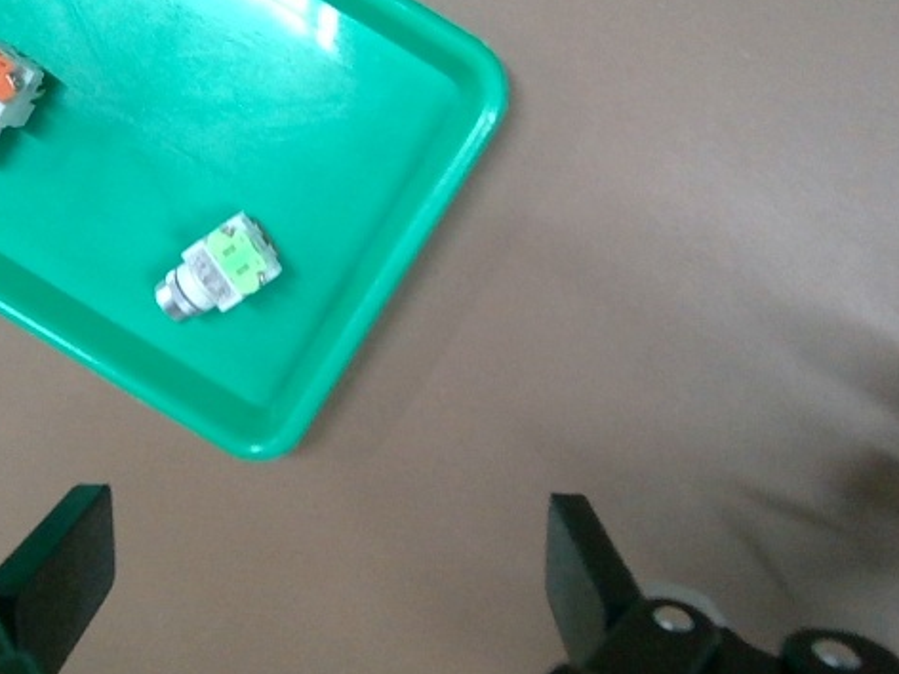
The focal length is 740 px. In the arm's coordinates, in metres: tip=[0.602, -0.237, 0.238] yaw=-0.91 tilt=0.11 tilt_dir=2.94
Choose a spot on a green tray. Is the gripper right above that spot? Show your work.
Green tray: at (239, 71)
Where the gripper would land: (396, 298)
Gap right in the picture ≈ -0.080 m
Gap up in the picture ≈ 0.122 m
Picture right, in the arm's axes = (cos(yaw), sin(yaw)) = (cos(-0.91), sin(-0.91)) = (0.614, -0.790)
Picture up, in the arm's axes = (-sin(yaw), cos(yaw)) = (0.790, 0.614)
Move = gap right · picture right + gap up · picture up = -0.080 · (0.614, -0.790) + 0.122 · (0.790, 0.614) = (0.047, 0.138) m
Target = tip + move = (0.602, -0.237) + (0.047, 0.138) = (0.649, -0.099) m
Length of the move = √(0.047² + 0.138²) = 0.146 m
Lined up (within 0.02 m)? 0.146 ≥ 0.02, so no
